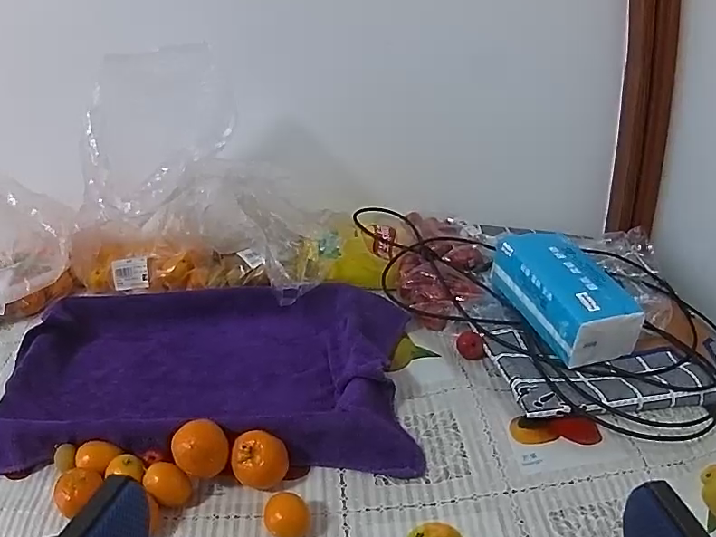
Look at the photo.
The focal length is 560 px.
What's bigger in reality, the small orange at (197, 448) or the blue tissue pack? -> The blue tissue pack
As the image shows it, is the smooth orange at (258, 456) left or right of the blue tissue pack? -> Left
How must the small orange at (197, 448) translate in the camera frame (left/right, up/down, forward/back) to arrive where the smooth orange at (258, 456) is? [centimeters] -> Right by 4 cm, down by 1 cm, forward by 1 cm
